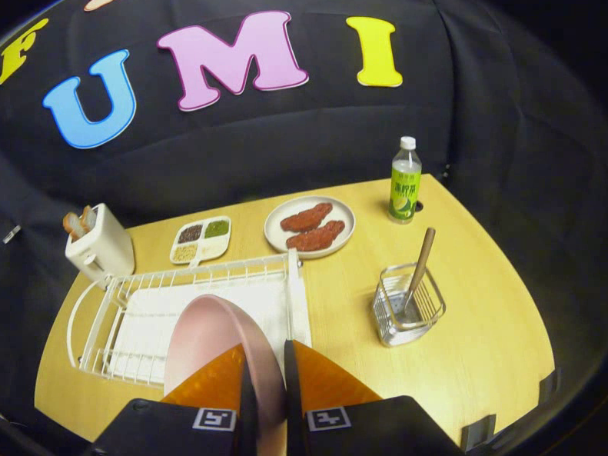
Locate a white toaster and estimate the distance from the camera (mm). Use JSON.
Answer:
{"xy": [99, 247], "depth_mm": 399}

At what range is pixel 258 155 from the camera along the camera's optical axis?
673mm

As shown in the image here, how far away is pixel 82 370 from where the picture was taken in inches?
8.73

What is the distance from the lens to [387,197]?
0.62 meters

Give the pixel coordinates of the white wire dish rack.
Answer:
[137, 315]

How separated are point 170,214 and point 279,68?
0.59m

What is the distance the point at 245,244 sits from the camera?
1.830ft

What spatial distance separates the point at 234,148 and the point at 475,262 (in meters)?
0.66

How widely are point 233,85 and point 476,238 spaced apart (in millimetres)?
704

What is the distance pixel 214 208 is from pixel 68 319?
1.927 feet

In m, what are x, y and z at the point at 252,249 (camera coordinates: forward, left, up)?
(0.540, 0.112, -0.054)

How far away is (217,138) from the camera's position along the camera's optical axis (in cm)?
60.9

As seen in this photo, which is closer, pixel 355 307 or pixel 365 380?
pixel 365 380

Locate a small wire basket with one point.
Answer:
(407,307)

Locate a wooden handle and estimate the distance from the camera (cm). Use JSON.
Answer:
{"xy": [420, 262], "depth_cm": 32.1}

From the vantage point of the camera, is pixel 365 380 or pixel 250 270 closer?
pixel 365 380

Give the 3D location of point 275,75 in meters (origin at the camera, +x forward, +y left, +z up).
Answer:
(0.536, 0.058, 0.454)

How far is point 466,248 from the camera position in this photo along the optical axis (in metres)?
0.44

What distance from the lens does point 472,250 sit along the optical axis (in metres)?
0.43

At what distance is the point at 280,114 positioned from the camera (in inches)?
24.13

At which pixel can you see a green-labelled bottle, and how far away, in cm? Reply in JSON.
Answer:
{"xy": [404, 181], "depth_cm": 46.3}

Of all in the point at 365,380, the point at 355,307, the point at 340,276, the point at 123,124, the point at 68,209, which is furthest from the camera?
the point at 68,209

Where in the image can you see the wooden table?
[483, 339]
